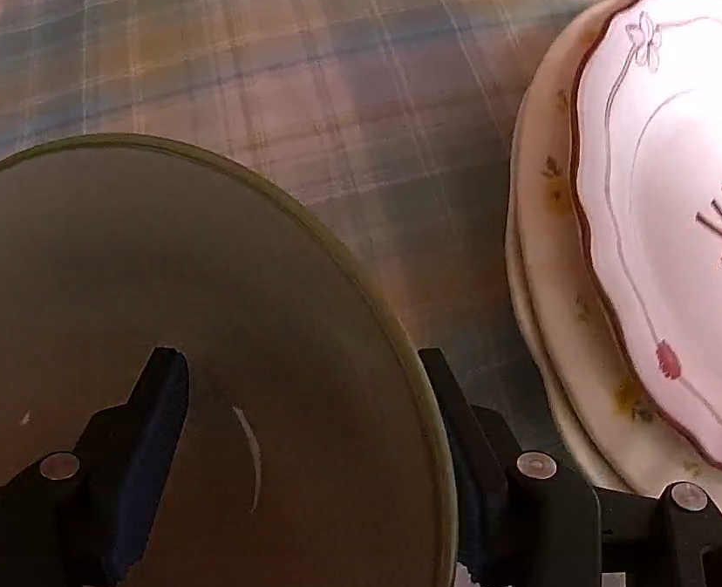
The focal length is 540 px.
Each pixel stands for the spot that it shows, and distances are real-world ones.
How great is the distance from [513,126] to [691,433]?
0.131 m

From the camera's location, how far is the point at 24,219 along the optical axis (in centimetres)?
9.8

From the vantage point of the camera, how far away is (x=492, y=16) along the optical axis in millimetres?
211

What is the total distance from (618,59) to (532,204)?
0.199 ft

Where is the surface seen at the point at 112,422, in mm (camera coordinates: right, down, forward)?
(-43, 24, 86)

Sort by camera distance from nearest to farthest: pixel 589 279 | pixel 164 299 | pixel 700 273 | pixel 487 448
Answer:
pixel 487 448 → pixel 164 299 → pixel 589 279 → pixel 700 273

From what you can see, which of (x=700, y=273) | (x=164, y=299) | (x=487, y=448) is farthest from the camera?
(x=700, y=273)

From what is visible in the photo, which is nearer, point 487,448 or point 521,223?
point 487,448

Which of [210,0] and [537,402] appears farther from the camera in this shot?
[210,0]

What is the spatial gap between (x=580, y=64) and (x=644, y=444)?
11.3cm

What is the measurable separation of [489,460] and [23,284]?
10.3cm

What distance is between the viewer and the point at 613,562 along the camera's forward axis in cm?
7.3

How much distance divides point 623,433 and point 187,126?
18.7cm

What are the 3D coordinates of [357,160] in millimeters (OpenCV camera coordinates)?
(-1, -48, 194)

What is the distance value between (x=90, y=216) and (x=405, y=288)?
0.364 ft

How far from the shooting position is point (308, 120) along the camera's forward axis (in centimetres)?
19.7

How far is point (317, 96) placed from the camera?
19.9 cm

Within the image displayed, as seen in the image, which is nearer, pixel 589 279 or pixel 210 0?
pixel 589 279

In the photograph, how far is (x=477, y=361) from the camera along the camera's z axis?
0.589ft

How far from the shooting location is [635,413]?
135mm

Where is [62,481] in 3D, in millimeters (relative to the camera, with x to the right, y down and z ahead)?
(-45, 31, 71)

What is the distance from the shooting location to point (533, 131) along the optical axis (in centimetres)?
15.3

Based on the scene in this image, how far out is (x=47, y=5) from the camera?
20.9cm
